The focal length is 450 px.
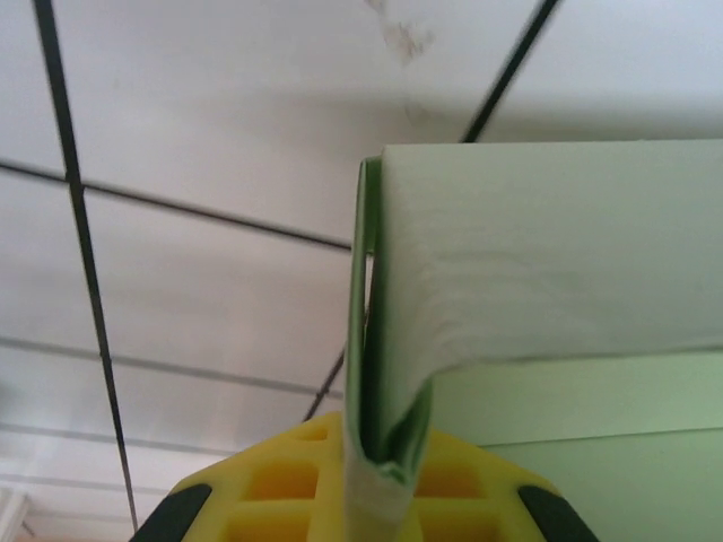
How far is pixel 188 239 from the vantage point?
0.143 m

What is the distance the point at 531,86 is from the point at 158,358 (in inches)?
7.05

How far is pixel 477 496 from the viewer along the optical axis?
63 millimetres

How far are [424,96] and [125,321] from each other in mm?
142

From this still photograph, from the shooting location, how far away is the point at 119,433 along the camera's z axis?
0.258 metres

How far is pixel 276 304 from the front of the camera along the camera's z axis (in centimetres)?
16.8

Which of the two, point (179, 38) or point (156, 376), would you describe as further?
point (156, 376)

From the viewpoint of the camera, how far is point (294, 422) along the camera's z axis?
0.247 metres

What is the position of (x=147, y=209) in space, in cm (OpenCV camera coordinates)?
(-6.3, -1.9, 13.3)

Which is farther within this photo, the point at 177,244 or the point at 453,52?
the point at 177,244

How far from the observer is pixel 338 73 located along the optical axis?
102 mm

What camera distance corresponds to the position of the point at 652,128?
0.111 meters

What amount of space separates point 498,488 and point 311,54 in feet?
0.303

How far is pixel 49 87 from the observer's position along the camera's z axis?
4.12 inches

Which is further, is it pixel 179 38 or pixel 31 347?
pixel 31 347

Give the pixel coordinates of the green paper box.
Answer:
[541,247]

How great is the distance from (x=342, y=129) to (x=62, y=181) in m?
0.081

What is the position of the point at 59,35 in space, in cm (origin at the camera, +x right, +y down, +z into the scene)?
(-6.5, -5.2, 9.6)
